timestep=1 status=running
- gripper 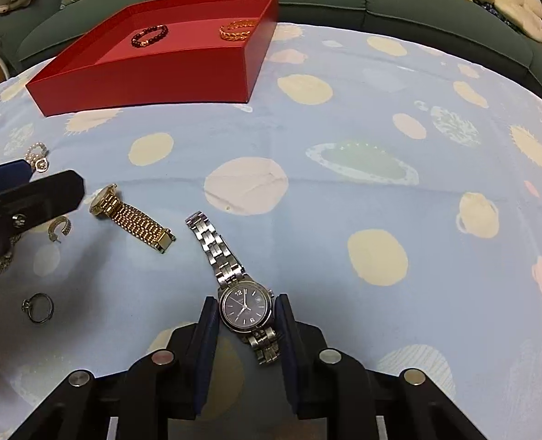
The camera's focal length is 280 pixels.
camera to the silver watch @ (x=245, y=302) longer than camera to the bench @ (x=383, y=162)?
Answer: no
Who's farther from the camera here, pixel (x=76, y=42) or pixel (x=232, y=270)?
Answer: pixel (x=76, y=42)
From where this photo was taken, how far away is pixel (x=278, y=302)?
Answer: approx. 11.2 cm
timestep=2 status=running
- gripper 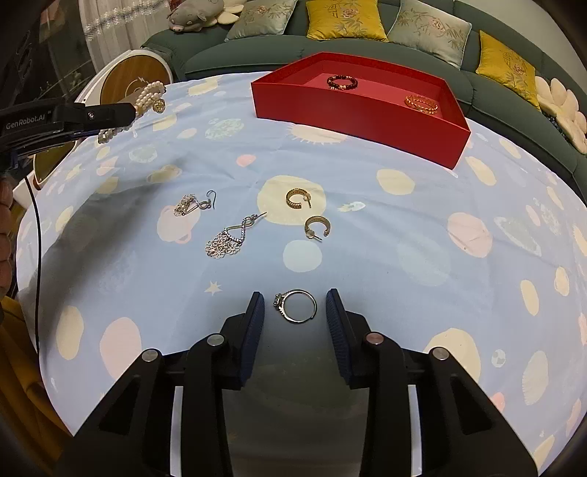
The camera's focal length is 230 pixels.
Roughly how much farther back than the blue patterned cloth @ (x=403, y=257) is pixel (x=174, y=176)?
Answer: approx. 6.4 cm
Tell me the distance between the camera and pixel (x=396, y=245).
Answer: approx. 14.2 cm
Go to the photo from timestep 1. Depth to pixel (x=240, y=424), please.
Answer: approx. 9.6 cm
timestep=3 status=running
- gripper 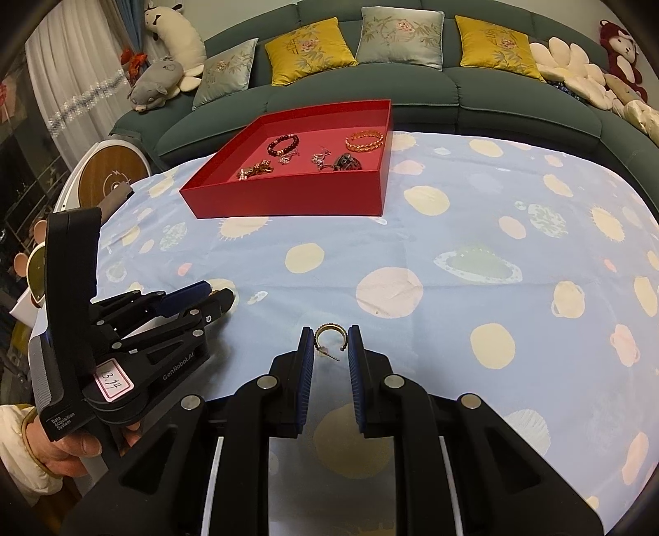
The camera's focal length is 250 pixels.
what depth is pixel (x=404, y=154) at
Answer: approx. 29.5 cm
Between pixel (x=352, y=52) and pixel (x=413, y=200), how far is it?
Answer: approx. 120.6 cm
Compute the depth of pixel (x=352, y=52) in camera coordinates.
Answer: approx. 91.4 cm
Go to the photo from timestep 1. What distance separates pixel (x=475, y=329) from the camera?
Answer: approx. 11.3 cm
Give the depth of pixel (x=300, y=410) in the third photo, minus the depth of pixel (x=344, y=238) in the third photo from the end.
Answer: -7.5 cm
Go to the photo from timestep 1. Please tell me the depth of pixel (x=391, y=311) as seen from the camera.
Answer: approx. 12.2 cm
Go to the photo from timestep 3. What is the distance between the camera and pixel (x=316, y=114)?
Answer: approx. 37.6 cm
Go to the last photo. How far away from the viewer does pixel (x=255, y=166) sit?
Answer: approx. 33.0 cm
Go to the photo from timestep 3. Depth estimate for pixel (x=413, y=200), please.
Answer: approx. 23.5 cm
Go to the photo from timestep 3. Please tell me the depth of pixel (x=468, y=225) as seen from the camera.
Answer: approx. 20.2 cm
